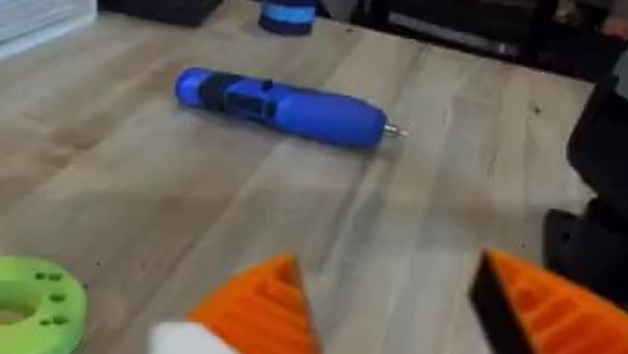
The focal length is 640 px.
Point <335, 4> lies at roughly 88 inches from the camera.
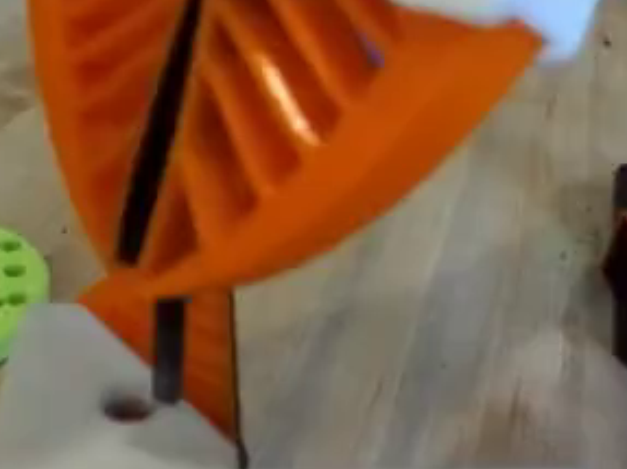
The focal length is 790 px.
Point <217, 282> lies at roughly 5 inches from the camera.
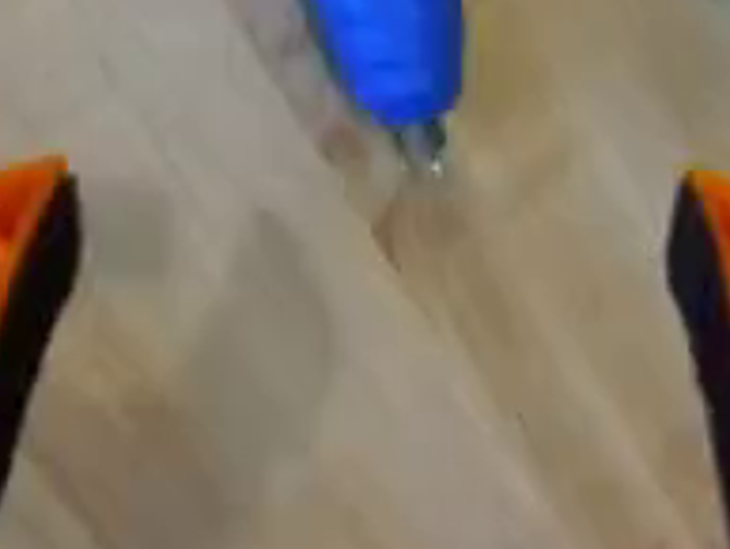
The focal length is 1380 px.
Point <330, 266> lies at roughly 19 inches from the camera.
